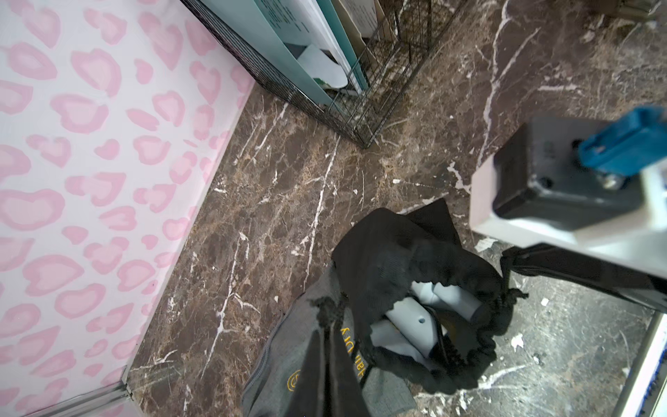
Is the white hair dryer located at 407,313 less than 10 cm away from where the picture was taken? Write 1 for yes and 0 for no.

0

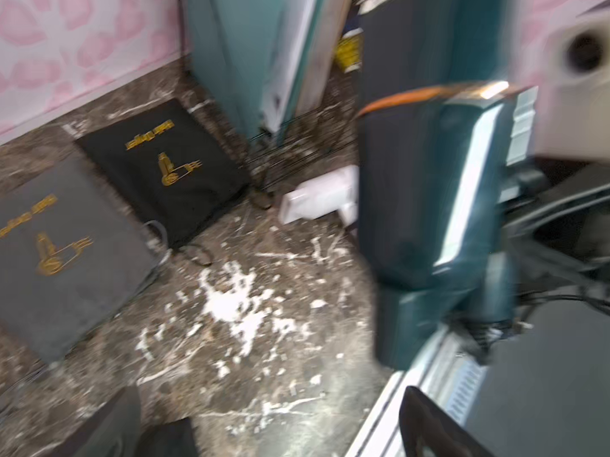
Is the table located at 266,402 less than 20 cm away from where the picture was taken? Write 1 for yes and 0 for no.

0

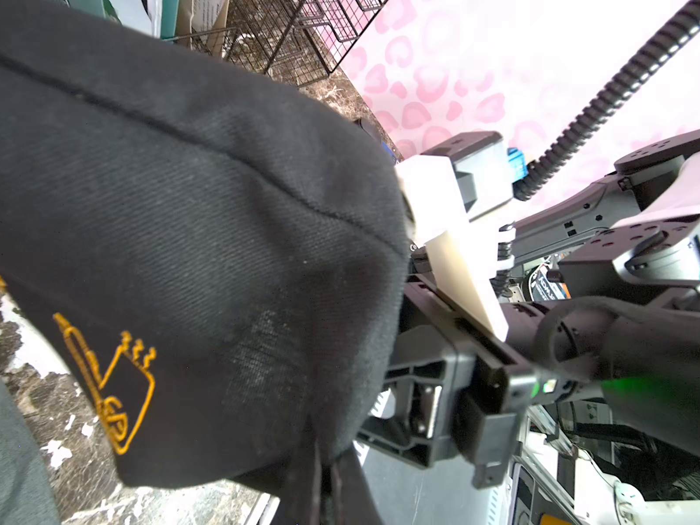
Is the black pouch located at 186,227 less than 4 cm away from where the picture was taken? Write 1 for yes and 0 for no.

0

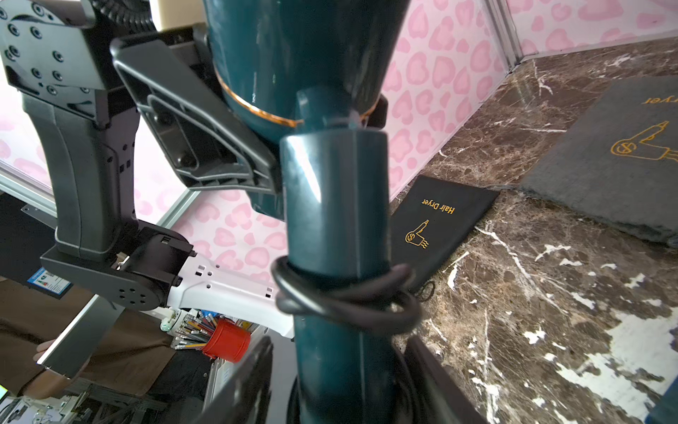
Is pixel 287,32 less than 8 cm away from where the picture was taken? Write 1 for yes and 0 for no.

1

